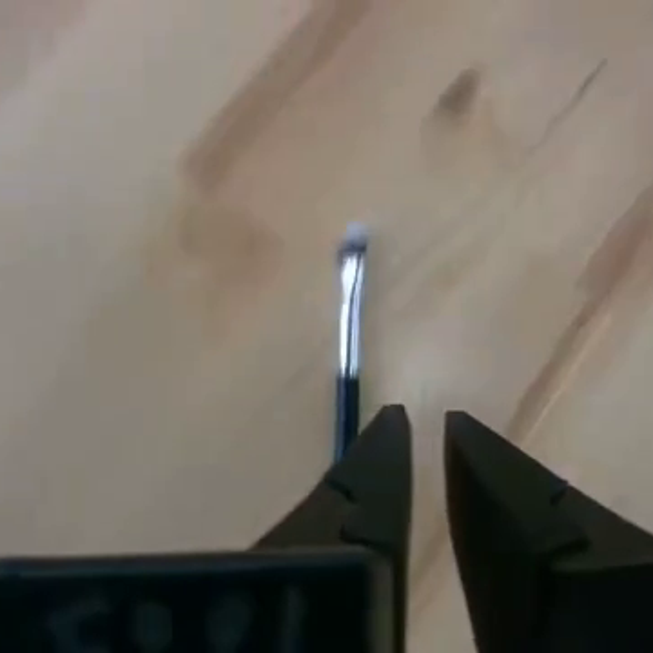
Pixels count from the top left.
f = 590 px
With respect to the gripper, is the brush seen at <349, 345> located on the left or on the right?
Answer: Pretty sure it's left.
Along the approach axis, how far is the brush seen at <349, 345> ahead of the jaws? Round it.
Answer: About 0.05 m along the axis.
